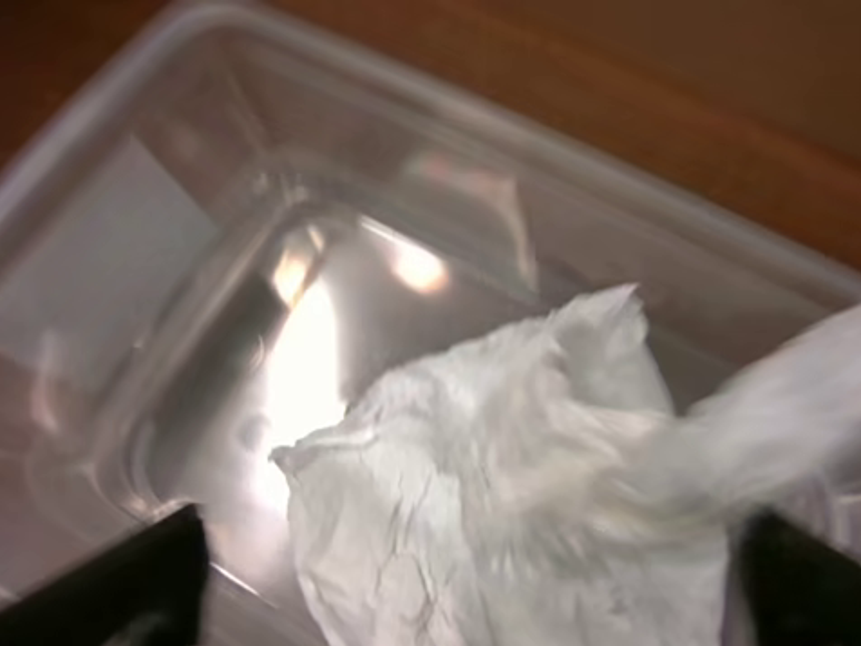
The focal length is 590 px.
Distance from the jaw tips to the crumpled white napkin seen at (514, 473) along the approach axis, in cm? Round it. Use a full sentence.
Along the tool axis, the crumpled white napkin seen at (514, 473) sits beyond the tool tip by 10 centimetres.
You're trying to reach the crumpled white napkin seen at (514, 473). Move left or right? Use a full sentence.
The lateral correction needed for the crumpled white napkin seen at (514, 473) is to the right.
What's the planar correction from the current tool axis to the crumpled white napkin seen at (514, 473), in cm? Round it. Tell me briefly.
Move the gripper 1 centimetre right and 7 centimetres down.
